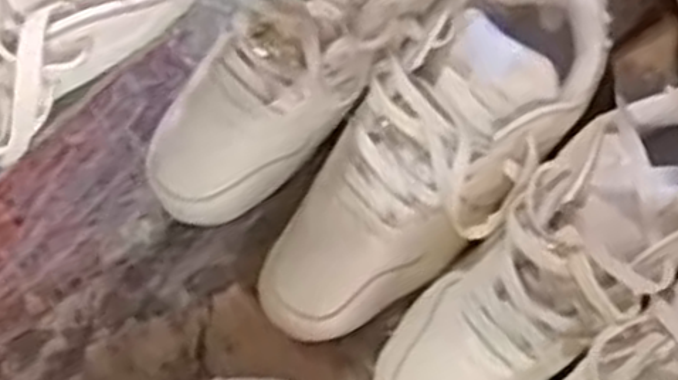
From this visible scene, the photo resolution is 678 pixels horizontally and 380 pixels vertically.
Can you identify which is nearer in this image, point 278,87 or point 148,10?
point 148,10

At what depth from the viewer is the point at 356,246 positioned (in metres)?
0.612

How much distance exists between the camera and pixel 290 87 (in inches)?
23.79

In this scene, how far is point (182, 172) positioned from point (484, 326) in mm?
196

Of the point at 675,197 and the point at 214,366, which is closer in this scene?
the point at 675,197

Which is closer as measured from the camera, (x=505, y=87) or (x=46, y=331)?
(x=505, y=87)

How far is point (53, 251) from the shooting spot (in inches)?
26.37

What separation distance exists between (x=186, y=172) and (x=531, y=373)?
22.7 centimetres

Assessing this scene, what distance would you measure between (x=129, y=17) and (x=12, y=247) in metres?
0.315

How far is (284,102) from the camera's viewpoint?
60.5 centimetres

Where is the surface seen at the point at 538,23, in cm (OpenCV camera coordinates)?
(12.4, -10.4, 65.5)

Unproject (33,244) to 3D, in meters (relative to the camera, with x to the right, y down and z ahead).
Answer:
(-0.186, 0.033, 0.670)

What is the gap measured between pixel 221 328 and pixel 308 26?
0.192 metres

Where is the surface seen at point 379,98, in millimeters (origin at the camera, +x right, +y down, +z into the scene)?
(22, -50, 580)

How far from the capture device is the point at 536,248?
0.542 m

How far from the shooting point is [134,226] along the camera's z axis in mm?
667

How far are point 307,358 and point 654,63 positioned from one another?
283mm

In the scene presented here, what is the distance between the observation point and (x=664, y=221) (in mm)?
551

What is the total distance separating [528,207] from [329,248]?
117 mm

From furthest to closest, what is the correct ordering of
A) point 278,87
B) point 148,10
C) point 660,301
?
point 278,87 → point 660,301 → point 148,10

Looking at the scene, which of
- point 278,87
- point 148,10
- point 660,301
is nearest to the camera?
point 148,10

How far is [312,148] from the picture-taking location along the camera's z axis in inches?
25.48

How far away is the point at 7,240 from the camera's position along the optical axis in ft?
2.203
